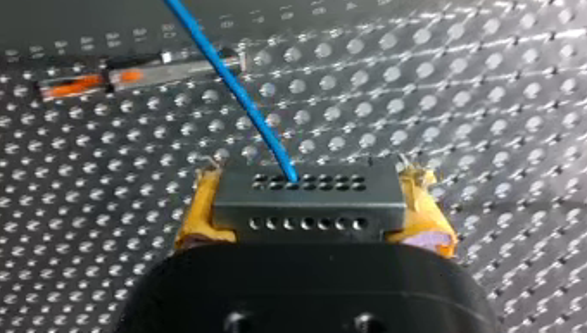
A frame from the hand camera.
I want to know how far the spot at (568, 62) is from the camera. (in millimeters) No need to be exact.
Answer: 315mm
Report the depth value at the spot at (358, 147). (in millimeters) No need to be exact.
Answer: 359mm
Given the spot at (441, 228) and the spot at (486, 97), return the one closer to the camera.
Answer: the spot at (441, 228)
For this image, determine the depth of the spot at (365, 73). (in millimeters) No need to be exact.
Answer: 345mm
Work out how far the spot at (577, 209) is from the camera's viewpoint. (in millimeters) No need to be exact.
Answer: 335mm
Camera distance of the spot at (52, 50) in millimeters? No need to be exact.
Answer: 382mm
